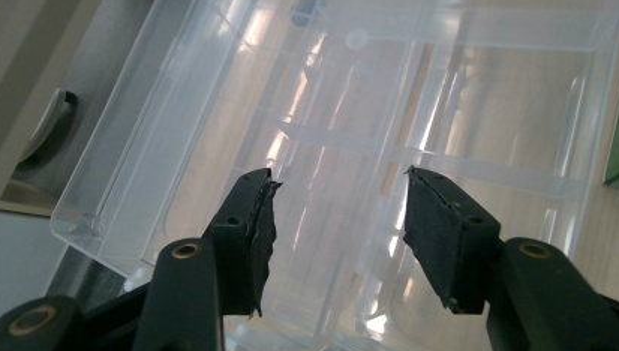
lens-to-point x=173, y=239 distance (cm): 38
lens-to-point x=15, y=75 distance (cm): 98
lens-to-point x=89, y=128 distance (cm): 146
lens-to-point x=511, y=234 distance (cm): 26
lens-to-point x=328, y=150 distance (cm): 34
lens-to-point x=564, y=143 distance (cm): 27
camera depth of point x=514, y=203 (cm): 27
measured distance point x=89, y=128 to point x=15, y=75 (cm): 50
